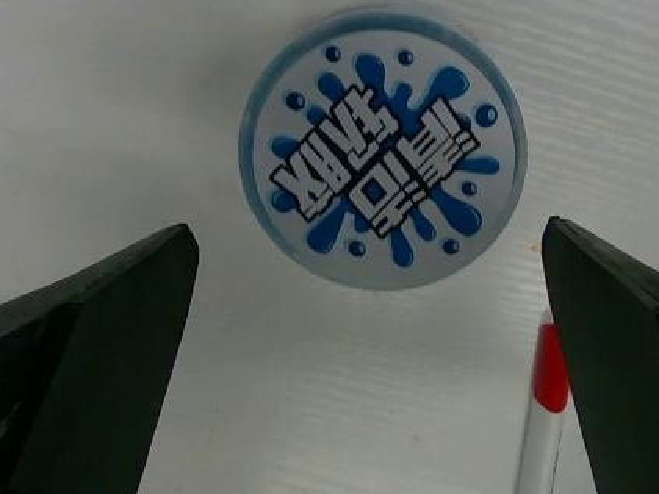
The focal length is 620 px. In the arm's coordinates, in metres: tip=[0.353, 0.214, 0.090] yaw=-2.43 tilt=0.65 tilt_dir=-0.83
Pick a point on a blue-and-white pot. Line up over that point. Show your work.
Blue-and-white pot: at (381, 146)
Spot straight below the gripper: (368, 236)
Gap right in the picture ≈ 0.003 m
Gap up in the picture ≈ 0.024 m
Picture right, in the arm's axes = (cos(yaw), sin(yaw)) = (cos(-2.43), sin(-2.43)) = (-0.757, -0.653)
Picture up, in the arm's axes = (-sin(yaw), cos(yaw)) = (0.653, -0.757)
Move = gap right * picture right + gap up * picture up = 0.003 * (-0.757, -0.653) + 0.024 * (0.653, -0.757) = (0.013, -0.020) m
Goal = tip + move = (0.353, 0.214) + (0.013, -0.020) = (0.366, 0.194) m
Length of the move = sqrt(0.013^2 + (-0.020)^2) = 0.024 m
Lined up before the move (within 0.02 m)? 0.024 >= 0.02, so no
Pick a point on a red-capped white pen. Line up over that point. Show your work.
Red-capped white pen: at (542, 435)
Spot straight below the gripper: (368, 236)
Gap right in the picture ≈ 0.061 m
Gap up in the picture ≈ -0.104 m
Picture right, in the arm's axes = (cos(yaw), sin(yaw)) = (cos(-2.43), sin(-2.43)) = (-0.757, -0.653)
Picture up, in the arm's axes = (-sin(yaw), cos(yaw)) = (0.653, -0.757)
Move = gap right * picture right + gap up * picture up = 0.061 * (-0.757, -0.653) + (-0.104) * (0.653, -0.757) = (-0.114, 0.039) m
Goal = tip + move = (0.353, 0.214) + (-0.114, 0.039) = (0.239, 0.253) m
Length of the move = sqrt((-0.114)^2 + 0.039^2) = 0.120 m
Lined up before the move (within 0.02 m)? 0.120 >= 0.02, so no
